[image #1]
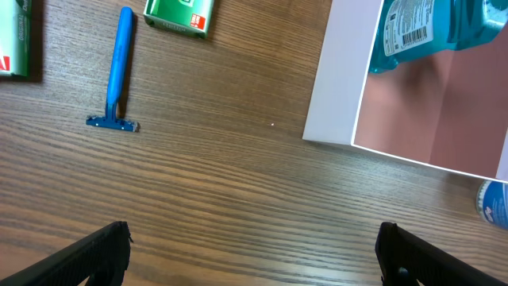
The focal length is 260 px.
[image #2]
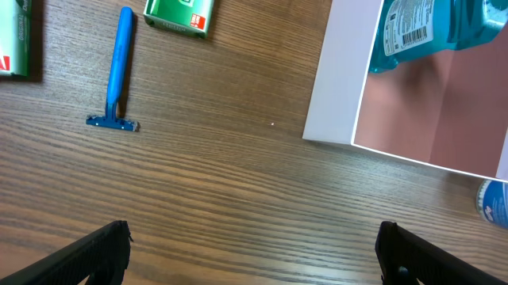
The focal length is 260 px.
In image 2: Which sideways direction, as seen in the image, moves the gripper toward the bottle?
Right.

